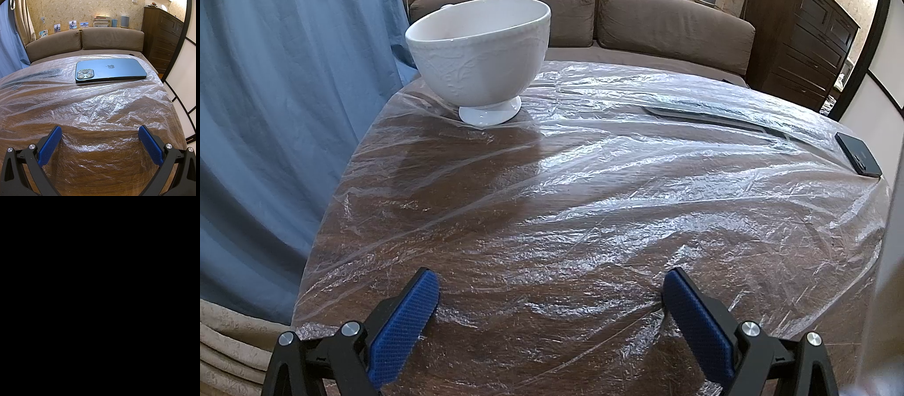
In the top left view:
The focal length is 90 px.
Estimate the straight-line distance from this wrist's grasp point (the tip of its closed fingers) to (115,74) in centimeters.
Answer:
8.6

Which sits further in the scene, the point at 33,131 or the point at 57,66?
the point at 57,66

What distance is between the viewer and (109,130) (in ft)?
0.320

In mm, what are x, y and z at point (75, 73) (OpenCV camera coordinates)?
(-38, -42, 153)

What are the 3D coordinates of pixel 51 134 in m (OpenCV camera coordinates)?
(-0.046, 0.035, 0.077)

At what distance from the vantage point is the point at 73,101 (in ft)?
0.400

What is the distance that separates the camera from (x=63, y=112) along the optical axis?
113 mm

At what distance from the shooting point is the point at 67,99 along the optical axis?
0.406 ft

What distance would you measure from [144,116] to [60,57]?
1266 millimetres

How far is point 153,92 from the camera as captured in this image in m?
0.127

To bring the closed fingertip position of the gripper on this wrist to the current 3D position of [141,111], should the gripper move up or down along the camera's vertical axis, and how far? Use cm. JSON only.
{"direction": "up", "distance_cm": 2.4}

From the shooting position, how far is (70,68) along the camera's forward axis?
0.174 meters

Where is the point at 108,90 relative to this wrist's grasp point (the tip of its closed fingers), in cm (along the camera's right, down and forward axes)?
(0.8, -5.1, 0.4)

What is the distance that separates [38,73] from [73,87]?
10.8cm

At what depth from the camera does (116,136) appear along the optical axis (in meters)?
0.093

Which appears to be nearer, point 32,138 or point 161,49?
point 32,138

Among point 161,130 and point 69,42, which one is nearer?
point 161,130

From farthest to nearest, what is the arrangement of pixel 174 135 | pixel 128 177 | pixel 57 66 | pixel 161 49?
1. pixel 161 49
2. pixel 57 66
3. pixel 174 135
4. pixel 128 177

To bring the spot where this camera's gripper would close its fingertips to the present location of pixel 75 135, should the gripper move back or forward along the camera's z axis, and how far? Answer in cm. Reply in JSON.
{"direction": "back", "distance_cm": 3.3}

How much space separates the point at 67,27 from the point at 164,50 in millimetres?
1497

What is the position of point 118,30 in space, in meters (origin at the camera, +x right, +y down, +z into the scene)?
(0.256, -0.896, 0.975)

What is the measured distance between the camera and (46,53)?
1101 mm

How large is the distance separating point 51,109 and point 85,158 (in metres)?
0.078

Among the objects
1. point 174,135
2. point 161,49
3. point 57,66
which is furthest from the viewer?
point 161,49

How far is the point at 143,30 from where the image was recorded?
3.388ft

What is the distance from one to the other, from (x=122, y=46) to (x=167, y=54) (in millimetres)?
762

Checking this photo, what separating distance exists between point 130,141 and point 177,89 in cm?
83.0
